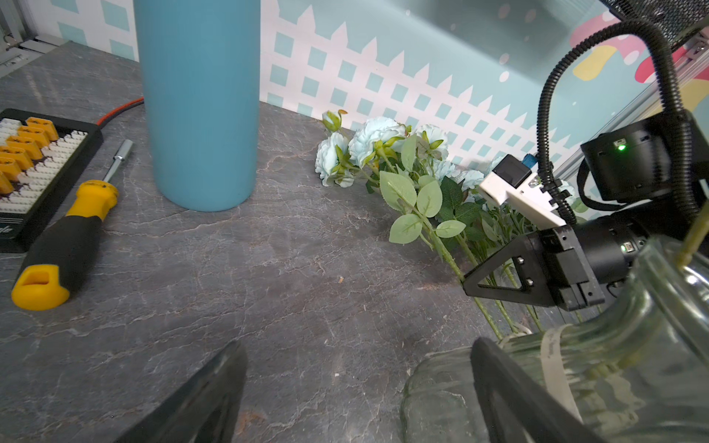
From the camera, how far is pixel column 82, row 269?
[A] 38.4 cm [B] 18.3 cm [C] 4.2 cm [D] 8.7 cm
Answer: [B] 18.3 cm
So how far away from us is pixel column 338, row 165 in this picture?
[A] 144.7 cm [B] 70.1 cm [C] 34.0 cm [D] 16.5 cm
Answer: [C] 34.0 cm
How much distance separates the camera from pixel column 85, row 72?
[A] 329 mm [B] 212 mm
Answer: [A] 329 mm
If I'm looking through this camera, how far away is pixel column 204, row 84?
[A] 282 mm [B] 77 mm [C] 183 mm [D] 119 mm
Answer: [C] 183 mm
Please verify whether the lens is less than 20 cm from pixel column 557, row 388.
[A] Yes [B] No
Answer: [A] Yes
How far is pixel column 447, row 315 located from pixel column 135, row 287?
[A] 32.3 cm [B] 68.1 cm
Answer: [A] 32.3 cm
